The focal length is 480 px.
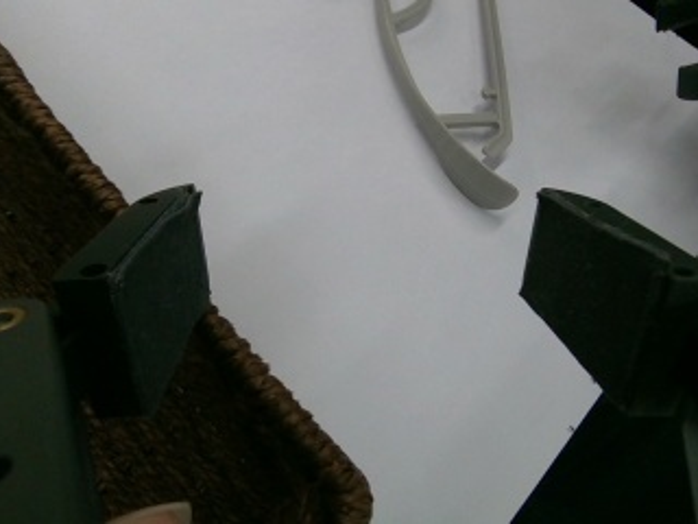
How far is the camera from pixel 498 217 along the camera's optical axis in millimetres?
298

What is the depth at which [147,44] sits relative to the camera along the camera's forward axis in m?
0.29

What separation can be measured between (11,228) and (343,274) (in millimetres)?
160

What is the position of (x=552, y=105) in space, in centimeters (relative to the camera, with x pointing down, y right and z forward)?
(-12.0, 15.7, 36.6)

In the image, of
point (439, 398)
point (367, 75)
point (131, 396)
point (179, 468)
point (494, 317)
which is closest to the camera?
point (131, 396)

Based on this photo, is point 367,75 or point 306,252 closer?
point 306,252

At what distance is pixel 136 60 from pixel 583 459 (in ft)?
1.10

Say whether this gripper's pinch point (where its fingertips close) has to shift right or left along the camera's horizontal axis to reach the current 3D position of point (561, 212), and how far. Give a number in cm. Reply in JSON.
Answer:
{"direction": "right", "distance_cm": 4.2}

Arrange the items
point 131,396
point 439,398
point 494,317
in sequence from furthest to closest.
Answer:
point 494,317
point 439,398
point 131,396

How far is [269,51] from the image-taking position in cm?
31.5

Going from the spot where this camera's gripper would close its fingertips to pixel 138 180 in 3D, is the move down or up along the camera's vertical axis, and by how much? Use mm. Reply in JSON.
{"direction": "up", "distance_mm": 39}

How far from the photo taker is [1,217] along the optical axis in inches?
8.60

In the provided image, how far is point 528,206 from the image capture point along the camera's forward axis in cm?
30.9

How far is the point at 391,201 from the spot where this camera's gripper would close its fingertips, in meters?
0.18

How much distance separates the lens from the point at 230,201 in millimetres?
255

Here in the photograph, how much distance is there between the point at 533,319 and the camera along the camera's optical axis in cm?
26.9

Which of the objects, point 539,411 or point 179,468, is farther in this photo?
point 539,411

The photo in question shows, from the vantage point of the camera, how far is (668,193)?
1.157ft

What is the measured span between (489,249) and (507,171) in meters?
0.07

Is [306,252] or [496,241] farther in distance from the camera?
[496,241]

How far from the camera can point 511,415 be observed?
23.9 centimetres

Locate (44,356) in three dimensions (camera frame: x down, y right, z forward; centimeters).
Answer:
(1.3, -4.2, 6.5)

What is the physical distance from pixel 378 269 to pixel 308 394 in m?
0.08

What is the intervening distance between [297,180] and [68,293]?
8.16 inches

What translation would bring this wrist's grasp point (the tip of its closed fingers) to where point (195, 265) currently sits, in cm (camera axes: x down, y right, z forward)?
(0.5, -3.7, -0.4)

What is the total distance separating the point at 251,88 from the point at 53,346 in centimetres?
26.0

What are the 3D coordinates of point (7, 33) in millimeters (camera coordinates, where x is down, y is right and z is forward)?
(-133, -199, 270)
